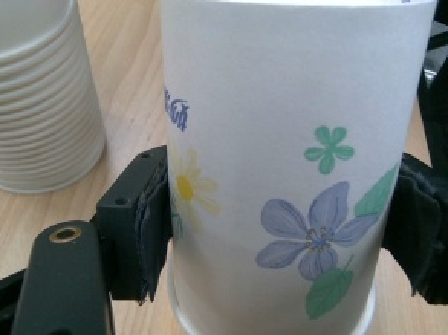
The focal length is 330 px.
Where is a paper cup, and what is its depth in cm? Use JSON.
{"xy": [294, 55], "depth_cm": 4.6}
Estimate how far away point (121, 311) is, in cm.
16.2
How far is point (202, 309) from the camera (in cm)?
7.3
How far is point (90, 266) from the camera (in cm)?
5.2
